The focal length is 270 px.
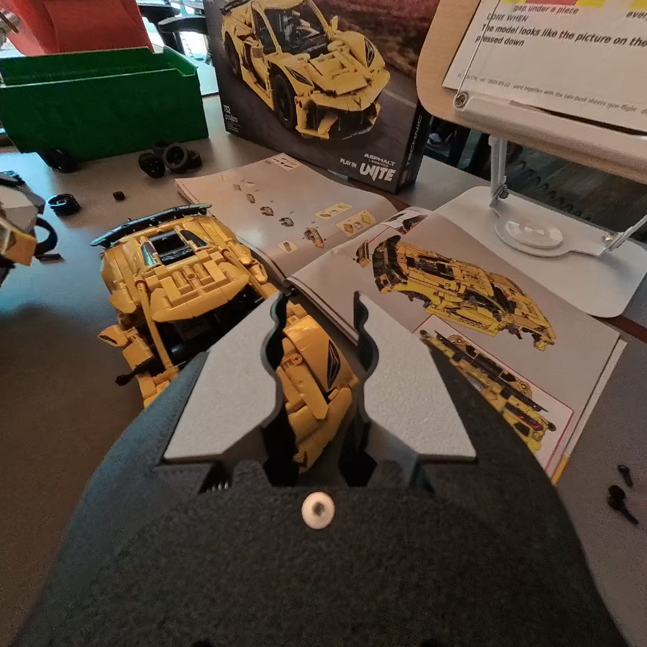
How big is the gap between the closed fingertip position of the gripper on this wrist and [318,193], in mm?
296

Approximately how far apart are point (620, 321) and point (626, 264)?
0.313ft

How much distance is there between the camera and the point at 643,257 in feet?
1.033

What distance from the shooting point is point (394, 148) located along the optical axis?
0.361 m

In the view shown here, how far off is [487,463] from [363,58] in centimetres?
43.6

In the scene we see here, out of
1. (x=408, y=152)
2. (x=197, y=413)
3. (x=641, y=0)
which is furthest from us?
(x=408, y=152)

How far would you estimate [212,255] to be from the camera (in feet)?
0.696

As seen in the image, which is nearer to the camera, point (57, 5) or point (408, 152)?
point (408, 152)

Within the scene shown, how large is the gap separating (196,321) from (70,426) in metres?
0.116

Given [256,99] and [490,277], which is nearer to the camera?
[490,277]

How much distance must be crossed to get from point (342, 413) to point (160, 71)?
0.579 meters

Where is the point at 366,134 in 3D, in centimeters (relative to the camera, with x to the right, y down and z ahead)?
(5.9, -26.0, 37.4)

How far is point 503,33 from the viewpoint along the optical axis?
0.727 feet

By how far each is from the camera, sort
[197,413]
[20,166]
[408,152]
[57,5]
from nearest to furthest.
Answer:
[197,413] < [408,152] < [20,166] < [57,5]

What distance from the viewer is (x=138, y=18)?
0.779m

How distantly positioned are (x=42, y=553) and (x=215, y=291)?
17.8 cm

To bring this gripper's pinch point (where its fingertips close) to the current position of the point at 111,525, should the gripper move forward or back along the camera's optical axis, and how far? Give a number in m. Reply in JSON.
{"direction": "back", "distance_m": 0.101}

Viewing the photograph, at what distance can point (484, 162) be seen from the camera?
1297mm

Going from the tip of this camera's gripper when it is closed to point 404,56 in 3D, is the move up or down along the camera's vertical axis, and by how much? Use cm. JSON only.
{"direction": "up", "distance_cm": 28.0}

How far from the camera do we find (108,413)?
0.203m

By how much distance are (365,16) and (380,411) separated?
43.0 cm

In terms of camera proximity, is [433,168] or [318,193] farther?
[433,168]

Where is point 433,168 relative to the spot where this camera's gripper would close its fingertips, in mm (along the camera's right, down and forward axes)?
(186, -246, 306)

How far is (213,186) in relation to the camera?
397mm

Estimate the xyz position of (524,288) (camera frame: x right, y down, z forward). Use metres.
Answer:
(0.205, -0.036, 0.277)

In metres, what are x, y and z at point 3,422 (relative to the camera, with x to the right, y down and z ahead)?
(-0.233, 0.072, 0.198)

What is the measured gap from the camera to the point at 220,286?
0.196 m
